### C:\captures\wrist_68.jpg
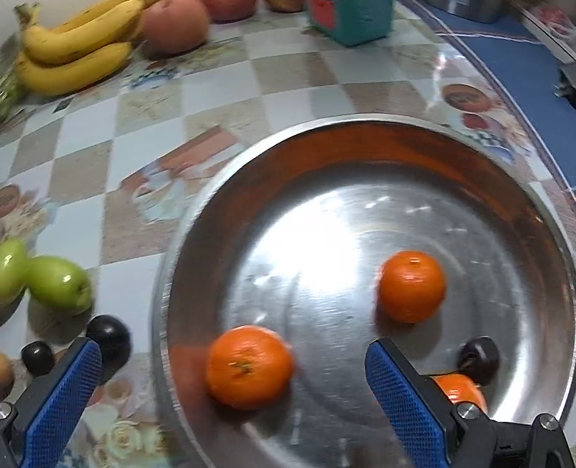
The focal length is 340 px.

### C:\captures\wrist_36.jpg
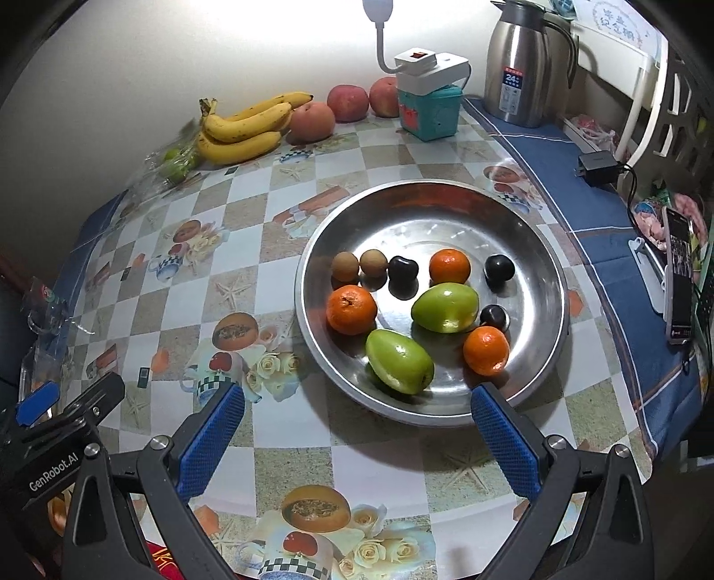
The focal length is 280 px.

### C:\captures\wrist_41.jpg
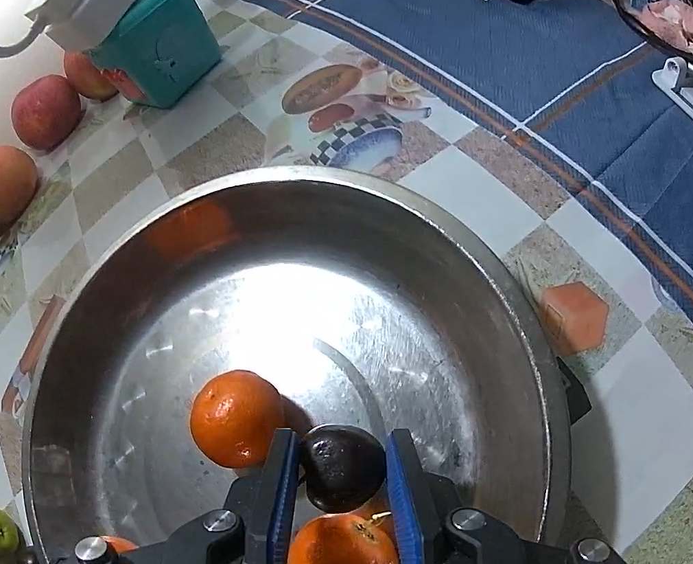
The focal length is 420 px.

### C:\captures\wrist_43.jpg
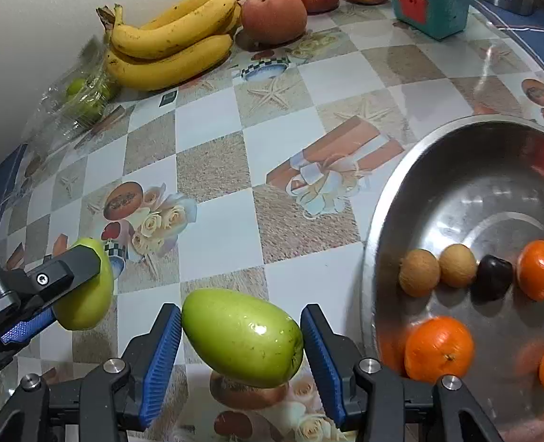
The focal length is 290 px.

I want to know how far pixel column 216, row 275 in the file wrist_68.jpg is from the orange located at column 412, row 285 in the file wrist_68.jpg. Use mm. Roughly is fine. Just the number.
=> 103
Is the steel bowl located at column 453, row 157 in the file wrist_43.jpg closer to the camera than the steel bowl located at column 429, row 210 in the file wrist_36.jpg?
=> yes
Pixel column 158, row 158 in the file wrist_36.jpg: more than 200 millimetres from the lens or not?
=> yes
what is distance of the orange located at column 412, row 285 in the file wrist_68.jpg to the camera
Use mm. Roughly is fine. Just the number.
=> 148
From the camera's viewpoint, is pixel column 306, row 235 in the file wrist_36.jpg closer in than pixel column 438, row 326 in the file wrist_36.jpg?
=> no
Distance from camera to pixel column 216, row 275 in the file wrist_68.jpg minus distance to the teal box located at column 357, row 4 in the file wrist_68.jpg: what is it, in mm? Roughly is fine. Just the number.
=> -72
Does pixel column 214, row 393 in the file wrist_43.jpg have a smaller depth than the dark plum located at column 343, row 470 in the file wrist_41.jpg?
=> no
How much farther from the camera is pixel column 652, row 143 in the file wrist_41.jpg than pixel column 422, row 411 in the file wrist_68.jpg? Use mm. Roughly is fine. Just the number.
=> 102
